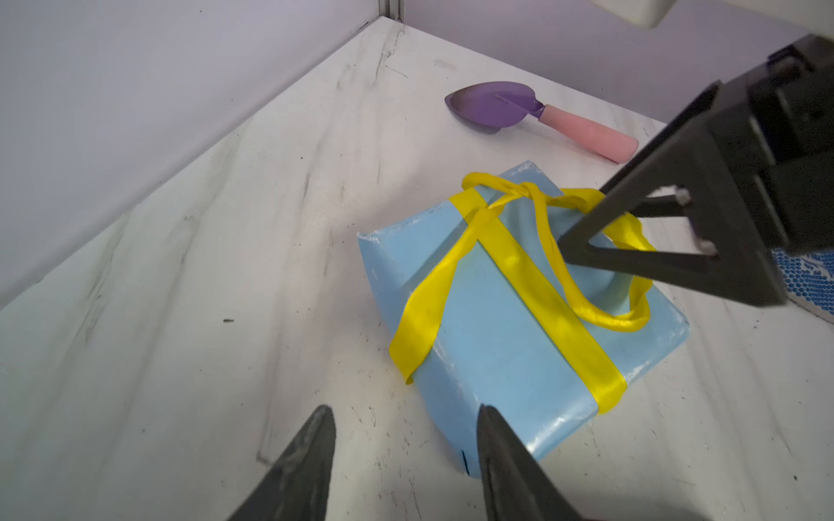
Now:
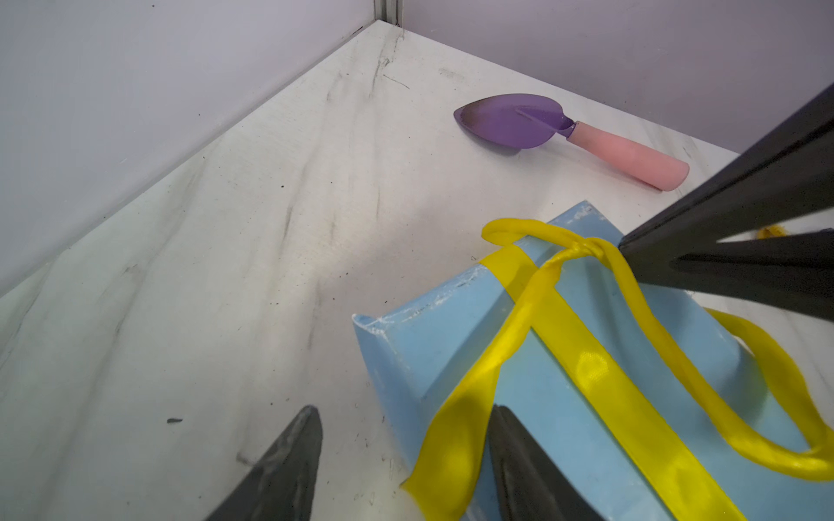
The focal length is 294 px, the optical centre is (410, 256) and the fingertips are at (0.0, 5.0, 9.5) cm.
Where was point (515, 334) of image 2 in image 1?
[467, 243]
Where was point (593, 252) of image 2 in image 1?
[523, 193]
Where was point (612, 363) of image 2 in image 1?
[529, 261]
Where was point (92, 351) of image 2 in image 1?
[165, 274]
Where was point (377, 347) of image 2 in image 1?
[373, 250]
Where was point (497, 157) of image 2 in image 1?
[479, 135]
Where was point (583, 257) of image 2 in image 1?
[519, 198]
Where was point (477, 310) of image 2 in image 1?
[444, 230]
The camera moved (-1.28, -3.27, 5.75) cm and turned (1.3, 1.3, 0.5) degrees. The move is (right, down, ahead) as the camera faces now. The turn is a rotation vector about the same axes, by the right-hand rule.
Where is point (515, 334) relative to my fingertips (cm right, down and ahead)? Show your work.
Match in image 1: (467, 243)
Lens distortion: small
With the camera's turn undone = (467, 243) rotated by (-1.3, -1.3, -0.5) degrees = (460, 249)
Disparity in y = 249 − 334 = -85 px
Pixels from centre = 249 − 256 = -7 px
Depth = (focal length × move down − pixels from centre × move ahead) ÷ disparity = (294 × (-3.27) − (-7) × 5.75) ÷ (-85) = (-961.38 − (-40.25)) ÷ (-85) = -921.13 ÷ (-85) = 10.8 cm
Right of the camera ≈ 3.9 cm
Down from the camera ≈ 2.7 cm
Offset = (right, down, depth) − fingertips = (3.9, 2.7, 10.8) − (0.0, 5.0, 9.5) = (3.9, -2.3, 1.3) cm
Would closing now pinch that exact spot? no
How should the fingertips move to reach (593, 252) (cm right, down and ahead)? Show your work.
Match in image 1: (523, 193)
Lens distortion: small
With the camera's turn undone = (523, 193) rotated by (-1.3, -1.3, -0.5) degrees = (514, 199)
Disparity in x = 514 − 593 = -79 px
Pixels from centre = 514 − 410 = 104 px
Depth = (focal length × move right − pixels from centre × move ahead) ÷ disparity = (294 × (-1.28) − 104 × 5.75) ÷ (-79) = (-376.32 − 598) ÷ (-79) = -974.32 ÷ (-79) = 12.3 cm
Right of the camera = (x − centre x) × depth ÷ focal length = (593 − 410) × 12.3 ÷ 294 = 7.7 cm
Down from the camera = (y − centre y) × depth ÷ focal length = (252 − 256) × 12.3 ÷ 294 = -0.2 cm
Offset = (right, down, depth) − fingertips = (7.7, -0.2, 12.3) − (0.0, 5.0, 9.5) = (7.7, -5.2, 2.8) cm
Would closing now pinch that exact spot? no
